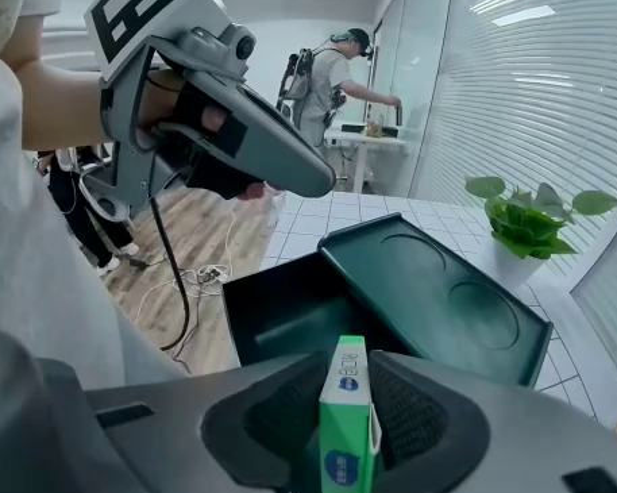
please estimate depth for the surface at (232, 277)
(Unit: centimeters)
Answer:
Somewhere near 140.5 cm.
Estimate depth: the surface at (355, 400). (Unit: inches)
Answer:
Roughly 3.1 in.
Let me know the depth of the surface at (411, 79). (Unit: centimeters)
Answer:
Estimated at 123.6 cm.
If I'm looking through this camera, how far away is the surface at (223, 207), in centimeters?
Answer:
About 225.6 cm.
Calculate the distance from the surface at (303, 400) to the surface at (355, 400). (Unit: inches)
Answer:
Estimated: 0.9 in.
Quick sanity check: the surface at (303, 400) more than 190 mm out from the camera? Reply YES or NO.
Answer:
NO.
